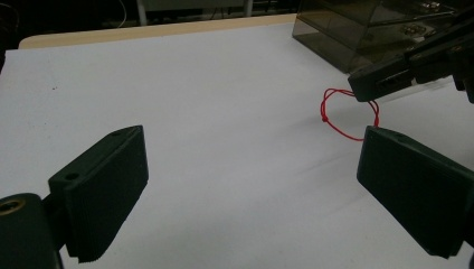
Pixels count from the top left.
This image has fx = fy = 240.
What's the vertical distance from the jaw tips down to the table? ~83mm
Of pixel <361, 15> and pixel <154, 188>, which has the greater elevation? Pixel <361, 15>
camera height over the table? ~164mm
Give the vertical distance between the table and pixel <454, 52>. ~108mm
